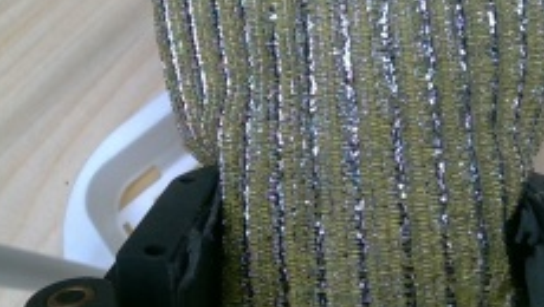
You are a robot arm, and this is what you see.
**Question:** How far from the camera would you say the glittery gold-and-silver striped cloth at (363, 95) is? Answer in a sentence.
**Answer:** That's 8.1 centimeters.

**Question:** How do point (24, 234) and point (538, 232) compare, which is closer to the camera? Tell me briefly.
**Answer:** Should be point (538, 232).

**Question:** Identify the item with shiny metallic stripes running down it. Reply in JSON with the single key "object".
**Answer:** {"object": "fabric"}

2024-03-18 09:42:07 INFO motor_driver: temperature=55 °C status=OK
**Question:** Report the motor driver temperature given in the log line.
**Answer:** 55 °C

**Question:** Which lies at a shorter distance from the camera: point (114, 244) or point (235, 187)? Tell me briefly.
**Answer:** Point (235, 187), it seems.

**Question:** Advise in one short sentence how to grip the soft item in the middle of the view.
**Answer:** Pinch it gently and avoid snagging or pulling its threads.

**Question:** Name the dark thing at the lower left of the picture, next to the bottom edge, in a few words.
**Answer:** Part of the black gripper

